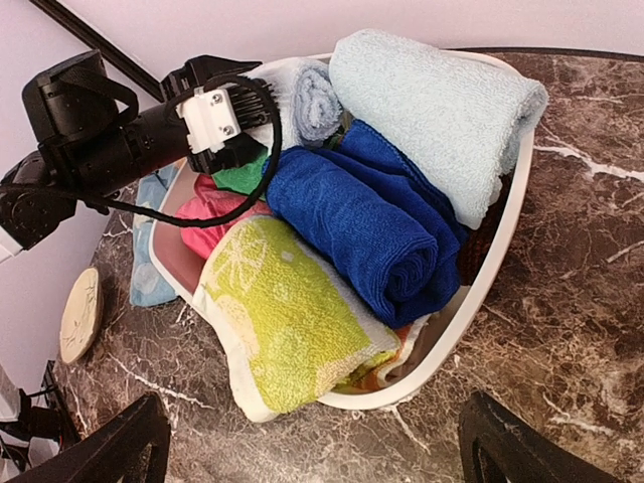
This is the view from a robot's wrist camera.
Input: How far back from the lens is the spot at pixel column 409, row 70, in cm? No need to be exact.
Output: ~19 cm
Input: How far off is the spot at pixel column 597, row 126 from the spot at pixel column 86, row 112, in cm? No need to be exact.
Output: ~42 cm
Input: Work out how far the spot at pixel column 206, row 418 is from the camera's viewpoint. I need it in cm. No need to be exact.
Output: ~32 cm
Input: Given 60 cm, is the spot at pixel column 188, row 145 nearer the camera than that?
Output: Yes
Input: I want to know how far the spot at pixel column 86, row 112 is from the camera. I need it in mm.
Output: ~205 mm
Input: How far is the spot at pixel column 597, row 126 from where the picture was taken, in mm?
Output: ~219 mm
